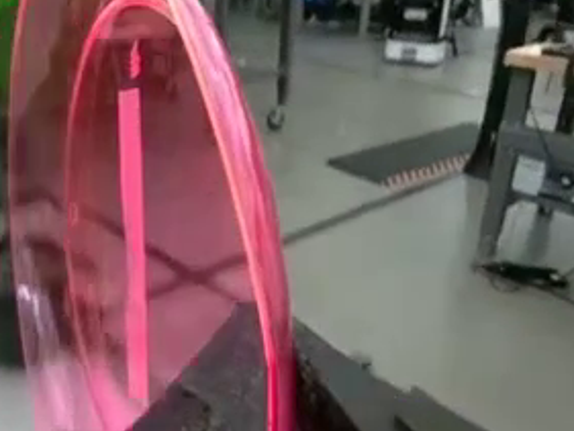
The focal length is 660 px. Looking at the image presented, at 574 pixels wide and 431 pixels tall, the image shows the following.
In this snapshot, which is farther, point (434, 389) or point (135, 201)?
point (434, 389)

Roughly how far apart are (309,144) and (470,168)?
856mm

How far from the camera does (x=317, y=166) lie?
3.405 meters

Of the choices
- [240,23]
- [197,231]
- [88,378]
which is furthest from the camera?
[240,23]

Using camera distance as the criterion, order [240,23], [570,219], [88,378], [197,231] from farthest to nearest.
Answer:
1. [240,23]
2. [570,219]
3. [88,378]
4. [197,231]

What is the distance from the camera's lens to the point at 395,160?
11.668ft

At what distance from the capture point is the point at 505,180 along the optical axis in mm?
2544

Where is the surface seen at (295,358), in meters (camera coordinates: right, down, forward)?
(0.001, 0.019, 0.089)

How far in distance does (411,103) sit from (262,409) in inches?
184.36

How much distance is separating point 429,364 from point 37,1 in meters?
1.951

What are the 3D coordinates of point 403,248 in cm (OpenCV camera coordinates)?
(44.1, 12.7, 266.6)

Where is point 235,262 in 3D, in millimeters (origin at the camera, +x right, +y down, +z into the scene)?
(-11, 10, 138)

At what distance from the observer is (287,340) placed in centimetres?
9.0

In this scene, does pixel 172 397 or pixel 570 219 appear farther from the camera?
pixel 570 219

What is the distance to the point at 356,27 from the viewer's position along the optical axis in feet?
20.229

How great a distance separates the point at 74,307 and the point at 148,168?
0.047 metres

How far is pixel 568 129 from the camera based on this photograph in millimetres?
2464

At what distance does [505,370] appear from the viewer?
198.9cm

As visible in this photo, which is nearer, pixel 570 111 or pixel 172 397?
pixel 172 397

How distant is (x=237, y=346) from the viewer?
89 mm

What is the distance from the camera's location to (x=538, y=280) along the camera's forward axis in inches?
97.74

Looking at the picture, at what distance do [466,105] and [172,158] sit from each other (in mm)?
4729

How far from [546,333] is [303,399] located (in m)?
2.264
